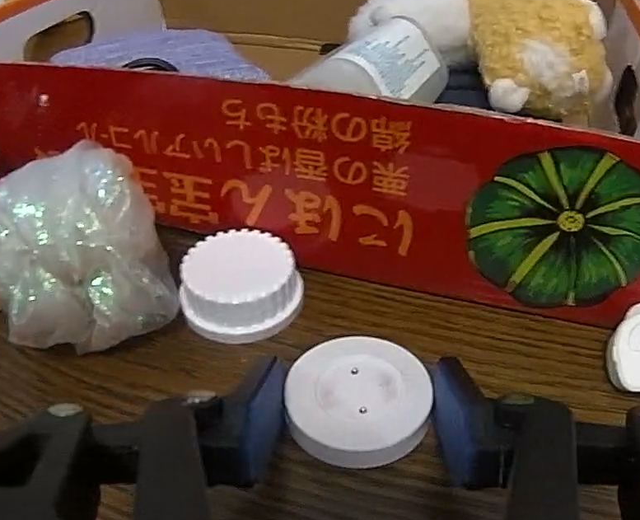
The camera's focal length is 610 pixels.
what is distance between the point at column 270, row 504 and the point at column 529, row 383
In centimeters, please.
8.3 cm

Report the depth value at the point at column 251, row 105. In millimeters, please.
176 mm

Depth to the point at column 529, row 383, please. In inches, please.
6.8 in

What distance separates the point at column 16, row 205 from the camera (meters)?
0.157 m

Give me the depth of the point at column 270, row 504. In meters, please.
0.143 m

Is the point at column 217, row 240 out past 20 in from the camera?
no

